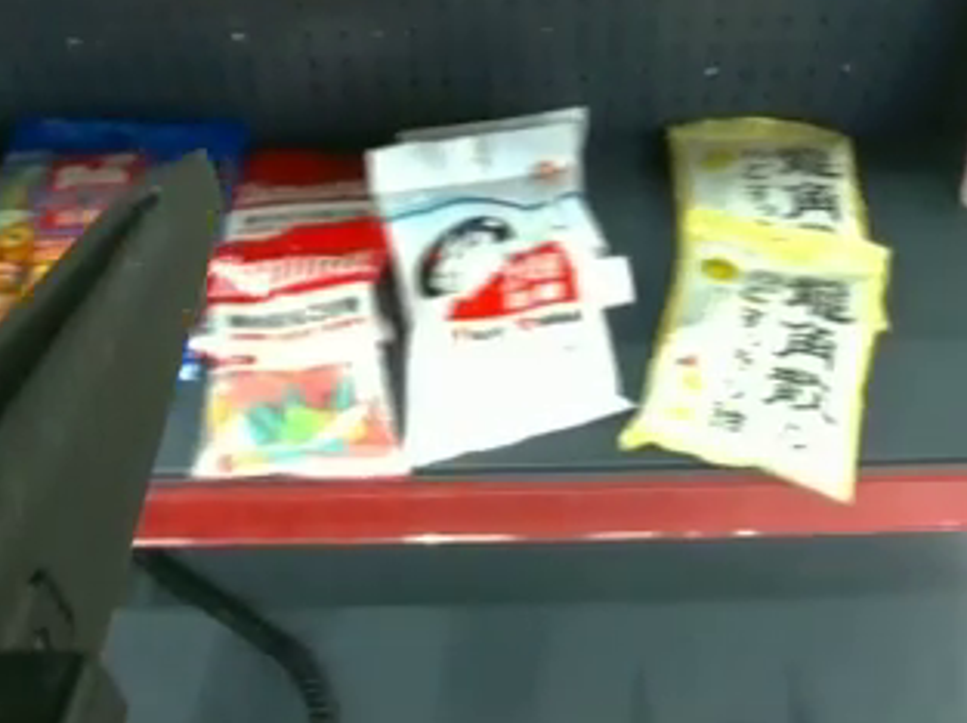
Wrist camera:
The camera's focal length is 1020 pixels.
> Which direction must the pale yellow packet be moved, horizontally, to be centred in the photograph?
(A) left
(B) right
(A)
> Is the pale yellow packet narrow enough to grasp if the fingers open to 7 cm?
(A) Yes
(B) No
(B)
